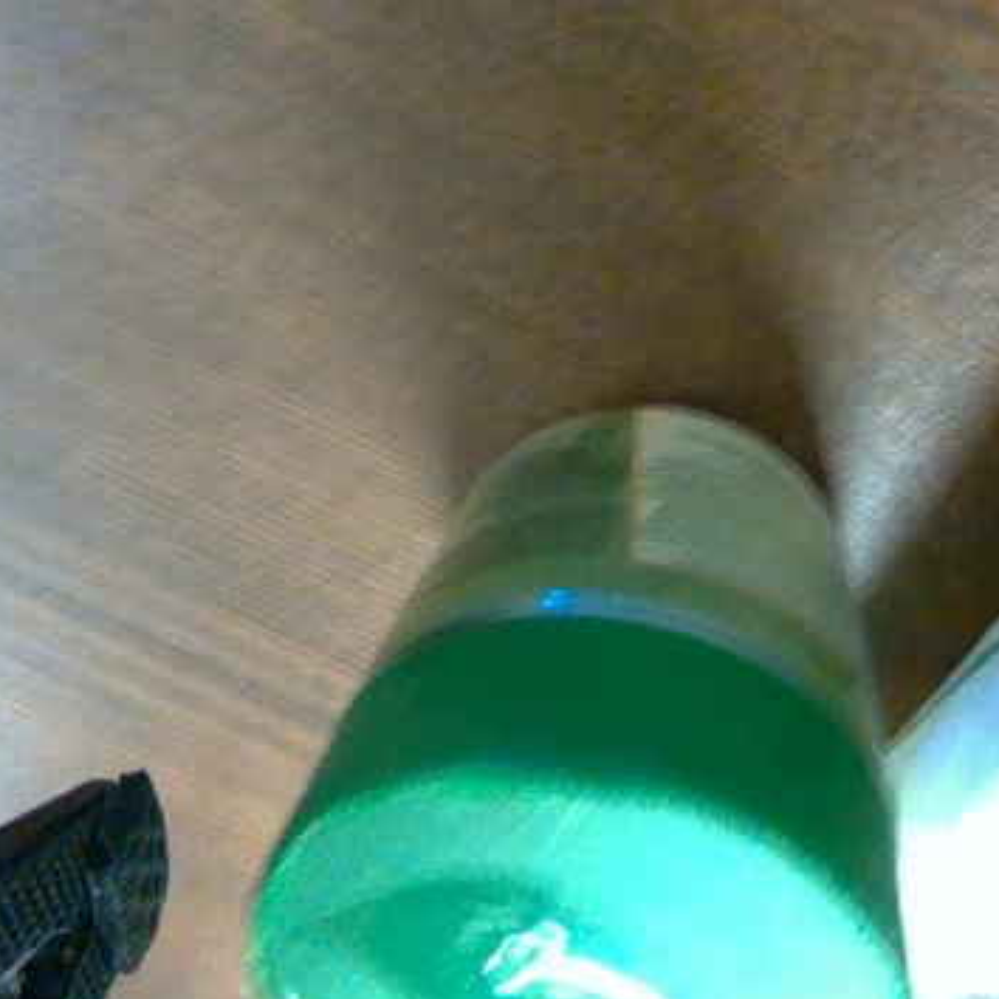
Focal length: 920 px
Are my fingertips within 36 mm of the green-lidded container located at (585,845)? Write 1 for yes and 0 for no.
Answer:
1
